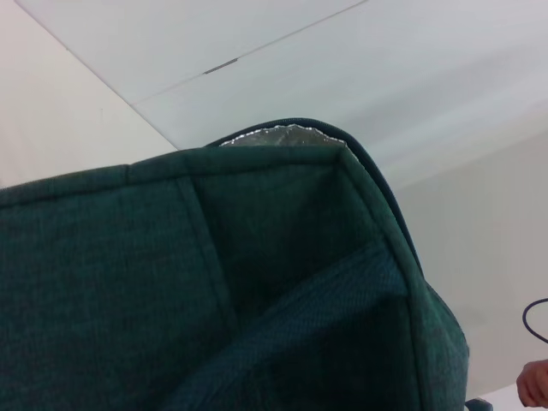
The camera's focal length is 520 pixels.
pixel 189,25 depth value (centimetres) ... 52.7
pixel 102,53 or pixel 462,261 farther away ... pixel 462,261
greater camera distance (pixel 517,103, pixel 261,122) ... pixel 517,103
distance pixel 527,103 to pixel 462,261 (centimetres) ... 54.5
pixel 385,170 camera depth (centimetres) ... 131.5
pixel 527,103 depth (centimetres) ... 116.5
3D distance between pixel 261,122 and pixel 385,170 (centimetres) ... 60.8
